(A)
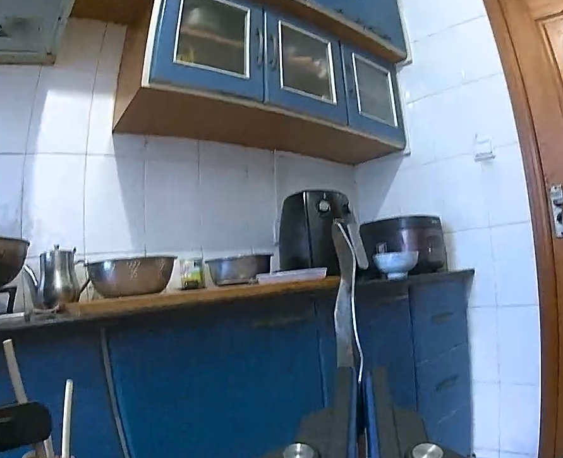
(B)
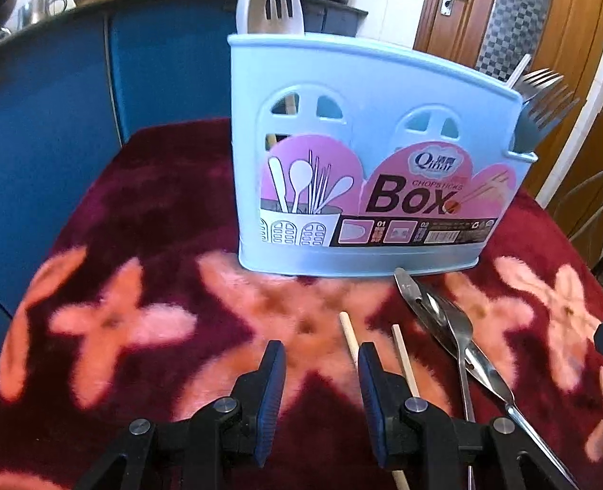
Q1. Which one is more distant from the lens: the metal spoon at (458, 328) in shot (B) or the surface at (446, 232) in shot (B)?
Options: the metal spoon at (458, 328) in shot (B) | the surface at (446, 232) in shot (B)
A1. the surface at (446, 232) in shot (B)

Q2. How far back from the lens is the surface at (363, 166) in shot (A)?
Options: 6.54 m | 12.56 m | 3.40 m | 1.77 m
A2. 1.77 m

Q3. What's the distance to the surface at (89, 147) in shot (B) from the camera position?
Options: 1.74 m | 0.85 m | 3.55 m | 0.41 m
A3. 0.41 m

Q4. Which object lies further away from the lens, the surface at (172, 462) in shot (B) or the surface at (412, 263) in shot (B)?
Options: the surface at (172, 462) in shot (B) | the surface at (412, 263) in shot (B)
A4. the surface at (412, 263) in shot (B)

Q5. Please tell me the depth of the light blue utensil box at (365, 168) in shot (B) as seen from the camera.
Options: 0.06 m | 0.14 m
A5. 0.14 m

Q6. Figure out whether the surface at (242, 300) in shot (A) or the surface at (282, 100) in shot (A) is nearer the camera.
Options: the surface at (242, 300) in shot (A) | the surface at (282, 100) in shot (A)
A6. the surface at (242, 300) in shot (A)

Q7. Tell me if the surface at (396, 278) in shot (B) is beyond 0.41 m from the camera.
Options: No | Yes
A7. No

